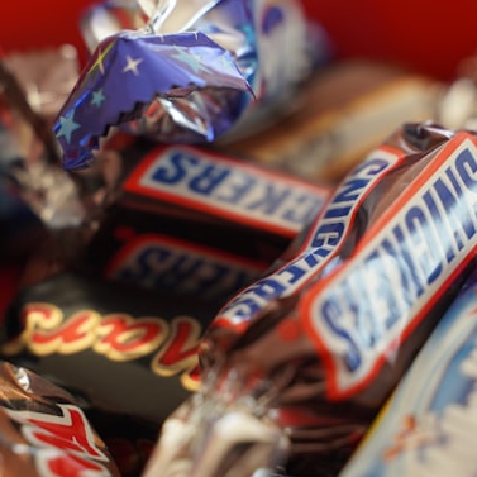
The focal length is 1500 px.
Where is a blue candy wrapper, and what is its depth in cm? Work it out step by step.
Position in the image: (185, 63)
Opposite edges: (61, 109), (311, 23)
Size in pixels = √((311 − 61)² + (109 − 23)²) = 264 px
Physical size ≈ 3.2 cm
Depth = focal length × physical size / size in pixels = 1500 × 3.2 / 264 = 18.2 cm
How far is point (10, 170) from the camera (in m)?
0.194
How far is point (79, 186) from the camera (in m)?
0.189
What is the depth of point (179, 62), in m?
0.172
